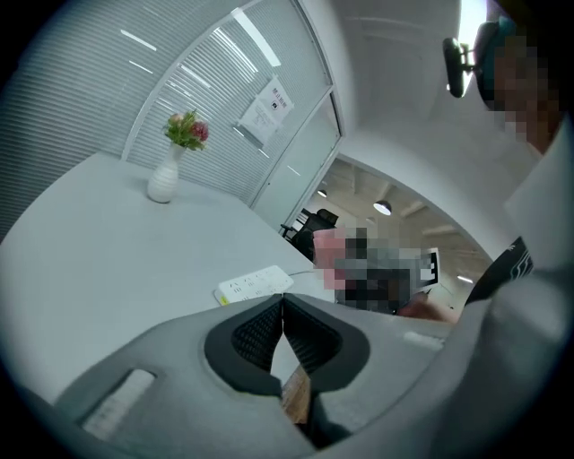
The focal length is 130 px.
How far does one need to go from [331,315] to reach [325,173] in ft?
8.24

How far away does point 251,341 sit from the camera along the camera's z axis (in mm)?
63

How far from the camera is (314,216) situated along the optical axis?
210.8 centimetres

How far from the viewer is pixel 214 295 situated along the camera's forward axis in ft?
0.76

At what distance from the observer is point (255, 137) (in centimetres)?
98.7

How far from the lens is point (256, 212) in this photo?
5.298 feet

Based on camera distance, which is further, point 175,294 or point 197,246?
point 197,246

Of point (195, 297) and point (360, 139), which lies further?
point (360, 139)

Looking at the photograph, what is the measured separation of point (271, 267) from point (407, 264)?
0.34 meters

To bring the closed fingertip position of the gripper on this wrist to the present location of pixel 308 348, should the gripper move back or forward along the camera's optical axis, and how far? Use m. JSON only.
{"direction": "back", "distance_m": 0.040}

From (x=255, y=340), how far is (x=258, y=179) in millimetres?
1378

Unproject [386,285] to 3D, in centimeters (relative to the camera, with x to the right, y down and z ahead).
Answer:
(16.1, 9.5, 18.0)

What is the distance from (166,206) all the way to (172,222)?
105 mm

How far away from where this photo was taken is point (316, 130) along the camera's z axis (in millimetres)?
1546

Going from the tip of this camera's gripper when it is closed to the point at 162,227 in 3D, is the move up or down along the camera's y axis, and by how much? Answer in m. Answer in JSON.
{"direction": "up", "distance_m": 0.053}

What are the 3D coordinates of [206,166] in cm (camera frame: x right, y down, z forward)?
(-57.0, -43.6, 83.6)

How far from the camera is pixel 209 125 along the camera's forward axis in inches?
26.99

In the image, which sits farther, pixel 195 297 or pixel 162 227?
pixel 162 227

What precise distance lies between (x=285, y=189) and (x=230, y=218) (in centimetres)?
129.8

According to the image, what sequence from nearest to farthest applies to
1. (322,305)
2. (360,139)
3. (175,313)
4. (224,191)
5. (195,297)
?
(322,305) → (175,313) → (195,297) → (224,191) → (360,139)

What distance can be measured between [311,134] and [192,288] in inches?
76.04

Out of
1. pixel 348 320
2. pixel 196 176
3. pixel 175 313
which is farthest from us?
pixel 196 176

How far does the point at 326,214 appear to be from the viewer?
201.2cm

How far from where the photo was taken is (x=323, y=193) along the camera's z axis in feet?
16.01

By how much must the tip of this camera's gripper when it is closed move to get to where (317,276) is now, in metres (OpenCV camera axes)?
(0.135, 0.179, 0.494)

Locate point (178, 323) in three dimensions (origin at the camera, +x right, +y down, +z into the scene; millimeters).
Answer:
(-57, 51, 51)

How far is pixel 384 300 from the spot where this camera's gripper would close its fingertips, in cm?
18.0
